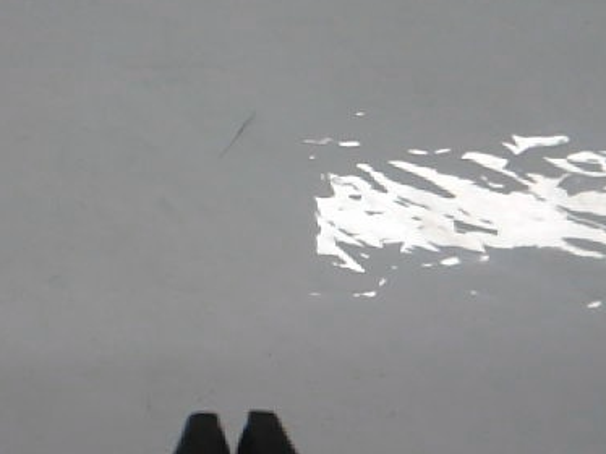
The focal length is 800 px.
(1) I'm trying to figure out if the spot at (192,68) or the spot at (59,355) is closer to the camera. Which?
Solution: the spot at (59,355)
(2) I'd like the distance from the camera to the thin dark scratch near (238,133). Answer in centimetres.
Solution: approximately 23.6 cm
(3) Estimate the distance that separates the spot at (426,125) and the thin dark scratch near (238,133). Answer in centimetres.
Solution: approximately 5.5 cm
